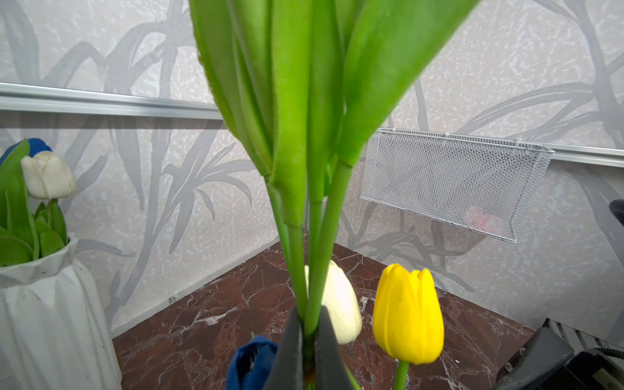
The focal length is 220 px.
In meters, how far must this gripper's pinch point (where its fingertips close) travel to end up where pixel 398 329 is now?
0.049

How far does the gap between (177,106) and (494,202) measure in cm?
70.7

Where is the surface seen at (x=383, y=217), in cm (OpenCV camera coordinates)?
(23.6, 7.0, 71.0)

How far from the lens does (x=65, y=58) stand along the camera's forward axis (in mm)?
312

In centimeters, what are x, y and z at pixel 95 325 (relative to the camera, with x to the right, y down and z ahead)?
(-26.8, 15.3, 27.1)

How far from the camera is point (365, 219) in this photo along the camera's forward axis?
2.459ft

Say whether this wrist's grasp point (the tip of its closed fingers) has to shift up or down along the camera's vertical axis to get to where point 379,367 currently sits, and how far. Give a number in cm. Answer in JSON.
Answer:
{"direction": "down", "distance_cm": 23.9}

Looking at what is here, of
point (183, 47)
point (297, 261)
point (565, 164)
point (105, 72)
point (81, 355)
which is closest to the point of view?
point (297, 261)

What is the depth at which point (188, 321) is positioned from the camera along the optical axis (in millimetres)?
442

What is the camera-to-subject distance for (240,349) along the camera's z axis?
0.301ft

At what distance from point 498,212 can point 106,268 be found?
2.715ft

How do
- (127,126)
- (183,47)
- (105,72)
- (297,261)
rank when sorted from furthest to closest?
(183,47)
(127,126)
(105,72)
(297,261)

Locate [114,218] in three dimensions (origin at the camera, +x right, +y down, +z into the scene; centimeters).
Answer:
(-36.1, 4.2, 40.1)

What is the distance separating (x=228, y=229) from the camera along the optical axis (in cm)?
61.9

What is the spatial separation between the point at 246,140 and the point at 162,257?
0.545 m

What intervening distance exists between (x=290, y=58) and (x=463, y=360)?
572mm

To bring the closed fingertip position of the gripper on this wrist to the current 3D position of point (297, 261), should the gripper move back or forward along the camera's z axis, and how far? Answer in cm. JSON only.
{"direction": "back", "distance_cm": 2.3}

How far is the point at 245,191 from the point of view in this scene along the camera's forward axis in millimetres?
643

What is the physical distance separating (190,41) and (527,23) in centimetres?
68.9

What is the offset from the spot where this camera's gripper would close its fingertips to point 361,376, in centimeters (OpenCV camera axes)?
(8.7, 24.2, 28.1)

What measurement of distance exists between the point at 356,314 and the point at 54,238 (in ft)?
1.028

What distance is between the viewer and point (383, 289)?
125 millimetres

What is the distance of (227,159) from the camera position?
566mm

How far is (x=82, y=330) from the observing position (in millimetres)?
255

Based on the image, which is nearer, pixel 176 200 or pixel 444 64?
pixel 176 200

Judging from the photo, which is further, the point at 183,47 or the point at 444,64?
the point at 444,64
